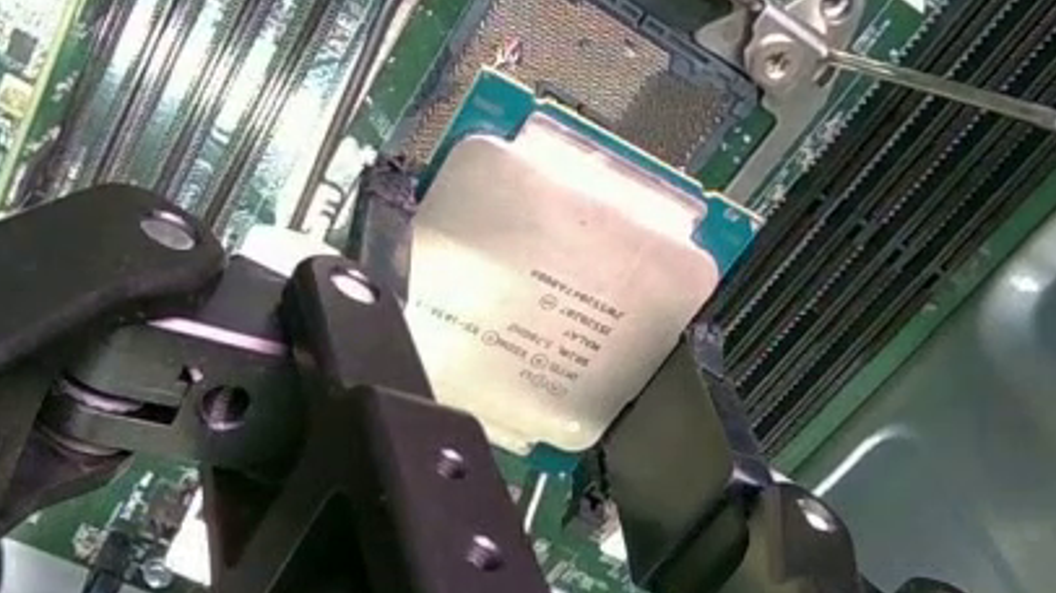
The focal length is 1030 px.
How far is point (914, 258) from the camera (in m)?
0.20
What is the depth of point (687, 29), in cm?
17.5
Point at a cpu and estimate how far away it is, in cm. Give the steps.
Pixel: (570, 271)
Endpoints: (417, 206), (666, 351)
Size in pixels = sqrt((666 - 417)^2 + (351 - 206)^2) = 288 px
Real size ≈ 4.3 cm
Distance from the camera = focal length * real size / size in pixels = 1030 * 4.3 / 288 = 15.4 cm
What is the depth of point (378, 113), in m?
0.18
